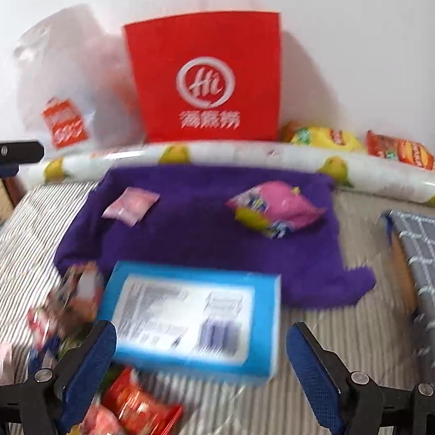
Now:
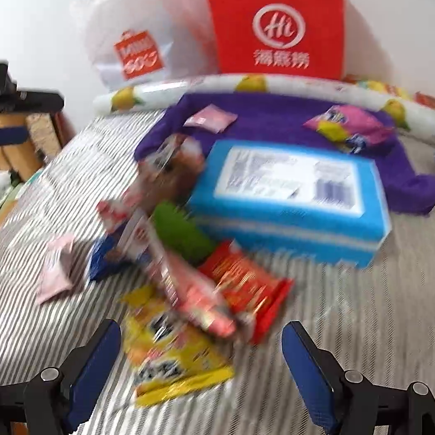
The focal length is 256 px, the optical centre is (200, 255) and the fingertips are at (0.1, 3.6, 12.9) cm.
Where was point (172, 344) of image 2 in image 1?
out of view
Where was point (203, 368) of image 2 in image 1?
out of view
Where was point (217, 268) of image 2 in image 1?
[119, 396]
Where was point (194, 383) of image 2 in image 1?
out of view
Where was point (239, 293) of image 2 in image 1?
[135, 421]
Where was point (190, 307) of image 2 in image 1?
[97, 432]
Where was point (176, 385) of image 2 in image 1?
out of view
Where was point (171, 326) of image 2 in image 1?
out of view
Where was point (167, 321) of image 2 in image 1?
out of view
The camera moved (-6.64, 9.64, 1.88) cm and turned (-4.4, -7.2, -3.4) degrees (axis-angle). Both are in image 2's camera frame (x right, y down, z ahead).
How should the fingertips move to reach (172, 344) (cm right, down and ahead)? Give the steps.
Match in image 1: out of view, so can't triangulate
Depth ≈ 14.5 cm
Right of the camera ≈ -1.7 cm
Down from the camera ≈ 5.2 cm
Offset = (right, down, depth) − fingertips = (-1.7, 5.2, 14.5) − (0.1, 3.6, 12.9) = (-1.8, 1.6, 1.6) cm
Would the fingertips close on that exact spot? no
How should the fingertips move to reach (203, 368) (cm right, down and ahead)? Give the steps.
Match in image 1: out of view, so can't triangulate
Depth ≈ 15.8 cm
Right of the camera ≈ 0.2 cm
Down from the camera ≈ 7.5 cm
Offset = (right, down, depth) − fingertips = (0.2, 7.5, 15.8) − (0.1, 3.6, 12.9) = (0.1, 3.9, 2.9) cm
Would the fingertips close on that exact spot? no
